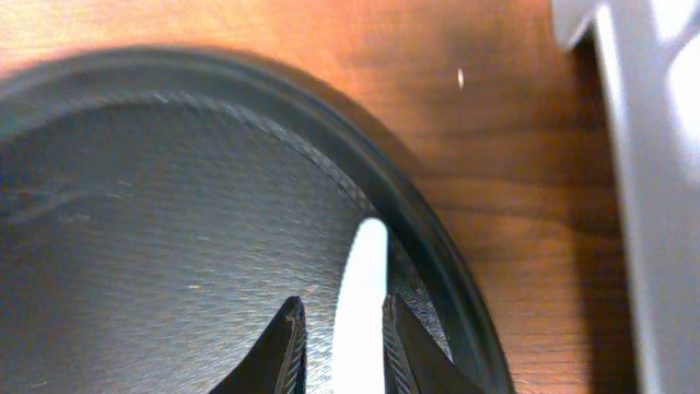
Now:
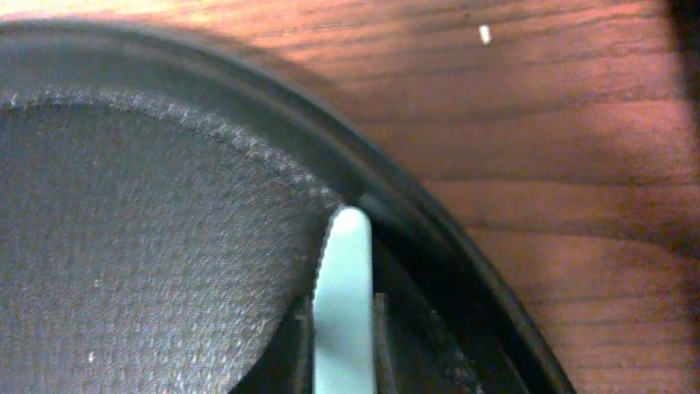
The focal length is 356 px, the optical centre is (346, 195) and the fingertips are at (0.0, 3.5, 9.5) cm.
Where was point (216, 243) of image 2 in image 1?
[292, 227]
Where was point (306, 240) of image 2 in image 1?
[350, 237]
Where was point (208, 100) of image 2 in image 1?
[297, 122]
